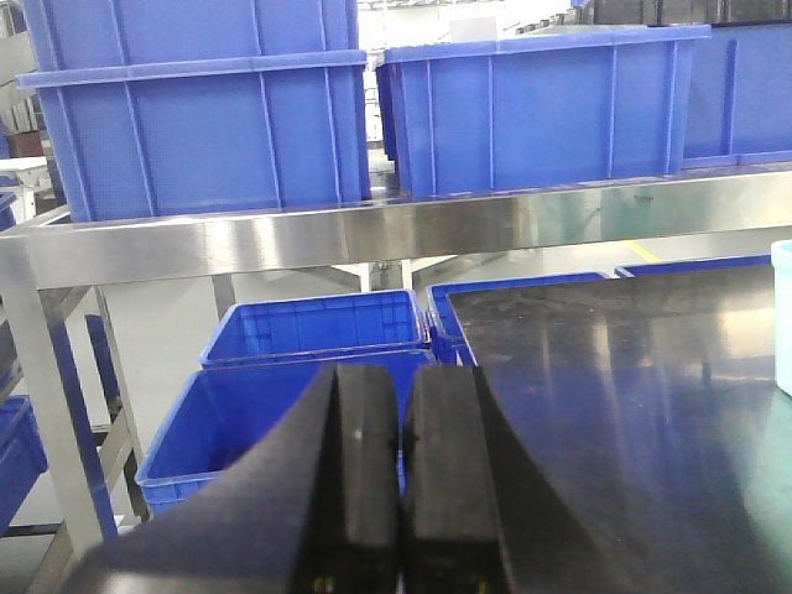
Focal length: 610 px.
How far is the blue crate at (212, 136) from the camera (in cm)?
63.6
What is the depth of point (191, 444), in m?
0.964
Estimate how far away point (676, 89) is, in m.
0.675
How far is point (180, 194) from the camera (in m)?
0.664
